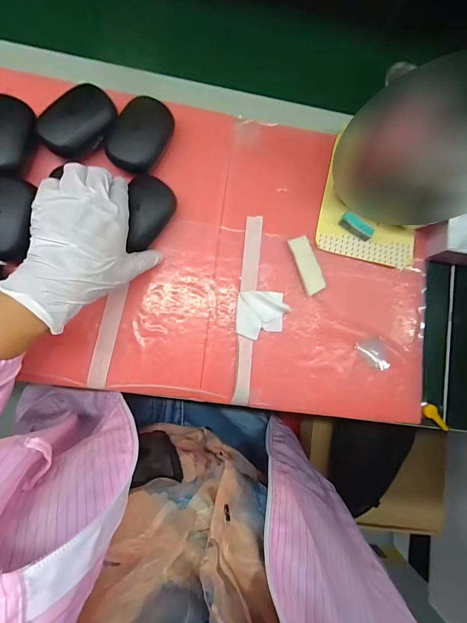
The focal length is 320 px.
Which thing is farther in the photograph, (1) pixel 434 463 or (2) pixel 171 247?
(1) pixel 434 463

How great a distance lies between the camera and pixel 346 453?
54.4 cm

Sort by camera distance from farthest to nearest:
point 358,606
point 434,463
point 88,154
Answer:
point 434,463 → point 88,154 → point 358,606

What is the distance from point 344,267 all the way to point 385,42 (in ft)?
2.054

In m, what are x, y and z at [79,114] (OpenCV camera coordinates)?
(-0.163, -0.210, 0.335)

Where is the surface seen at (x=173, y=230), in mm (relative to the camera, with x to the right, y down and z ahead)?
(-70, -95, 367)

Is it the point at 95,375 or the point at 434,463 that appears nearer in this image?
the point at 95,375

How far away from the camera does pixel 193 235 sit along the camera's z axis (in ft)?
1.220

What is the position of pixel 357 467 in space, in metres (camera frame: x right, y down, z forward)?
(0.208, 0.262, 0.530)

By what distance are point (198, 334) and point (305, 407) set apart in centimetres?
15.0

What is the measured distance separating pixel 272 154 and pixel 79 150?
220 mm

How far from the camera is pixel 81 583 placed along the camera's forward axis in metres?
0.134

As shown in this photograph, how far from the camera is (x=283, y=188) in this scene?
1.270 feet

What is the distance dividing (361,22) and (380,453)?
0.873 m

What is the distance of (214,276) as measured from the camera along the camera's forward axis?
14.53 inches

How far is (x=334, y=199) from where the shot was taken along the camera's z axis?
1.299 feet

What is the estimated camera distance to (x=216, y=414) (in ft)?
1.501

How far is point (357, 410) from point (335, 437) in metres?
0.221

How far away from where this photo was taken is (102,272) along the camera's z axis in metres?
0.276

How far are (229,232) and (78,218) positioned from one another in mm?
168

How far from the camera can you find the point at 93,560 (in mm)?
141

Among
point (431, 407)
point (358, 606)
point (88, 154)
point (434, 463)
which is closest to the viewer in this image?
point (358, 606)

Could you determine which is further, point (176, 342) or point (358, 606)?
point (176, 342)
